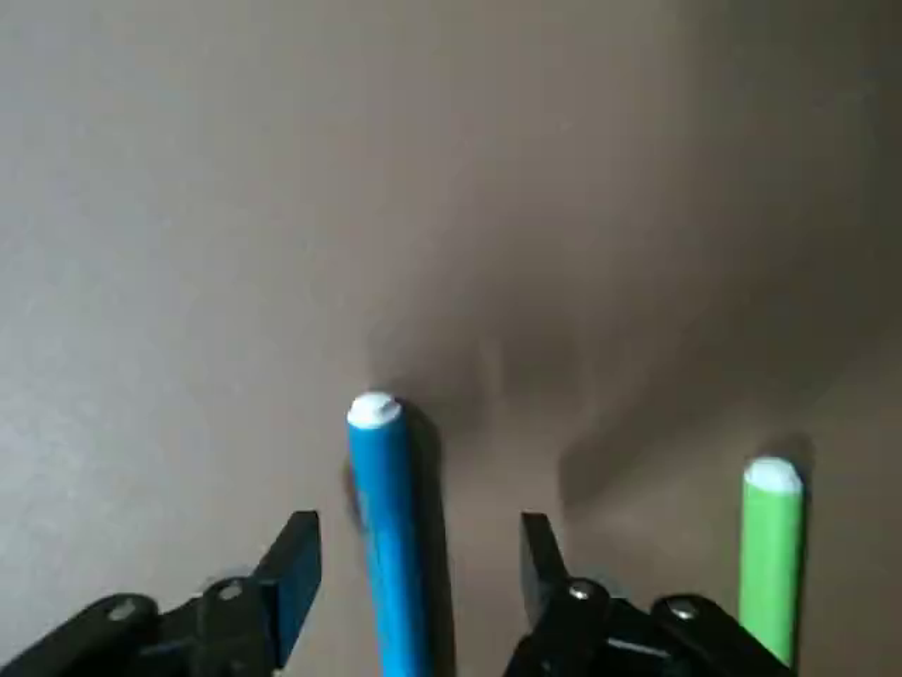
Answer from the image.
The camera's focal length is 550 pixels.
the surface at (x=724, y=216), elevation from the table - 0.0 centimeters.
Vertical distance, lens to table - 15.0 centimeters.
